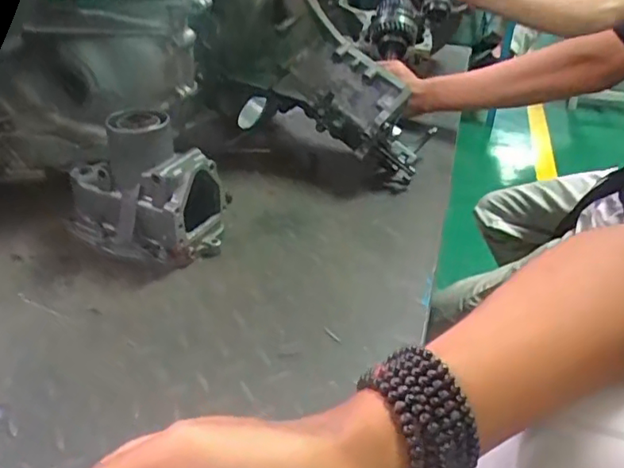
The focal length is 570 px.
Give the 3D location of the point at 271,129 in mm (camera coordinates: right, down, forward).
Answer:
(-63, -163, 886)

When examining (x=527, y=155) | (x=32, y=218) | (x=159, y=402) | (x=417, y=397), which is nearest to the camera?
(x=417, y=397)

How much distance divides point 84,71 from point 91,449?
16.94 inches

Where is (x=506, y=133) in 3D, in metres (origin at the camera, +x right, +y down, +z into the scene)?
(0.634, -0.328, 1.843)

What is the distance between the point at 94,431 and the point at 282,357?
0.155 meters

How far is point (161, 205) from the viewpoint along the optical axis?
55.9 cm

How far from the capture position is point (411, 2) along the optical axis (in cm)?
86.4

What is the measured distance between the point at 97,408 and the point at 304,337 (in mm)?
178

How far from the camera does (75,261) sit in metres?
0.589

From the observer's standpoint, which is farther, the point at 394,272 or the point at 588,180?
the point at 588,180

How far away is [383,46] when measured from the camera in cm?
90.5

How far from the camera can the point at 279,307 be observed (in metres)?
0.540

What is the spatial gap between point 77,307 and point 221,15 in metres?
0.413

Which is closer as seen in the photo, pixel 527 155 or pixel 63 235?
pixel 63 235

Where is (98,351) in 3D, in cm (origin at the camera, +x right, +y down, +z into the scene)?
(-18.3, 10.1, 48.7)

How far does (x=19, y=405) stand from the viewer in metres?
0.438

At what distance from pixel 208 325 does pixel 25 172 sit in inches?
14.29

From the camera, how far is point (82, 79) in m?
0.656

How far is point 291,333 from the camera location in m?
0.507

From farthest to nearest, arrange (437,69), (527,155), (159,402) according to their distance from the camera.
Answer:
1. (527,155)
2. (437,69)
3. (159,402)

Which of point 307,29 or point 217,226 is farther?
point 307,29

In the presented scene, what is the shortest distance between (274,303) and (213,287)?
0.063 metres

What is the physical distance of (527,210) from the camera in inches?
43.94
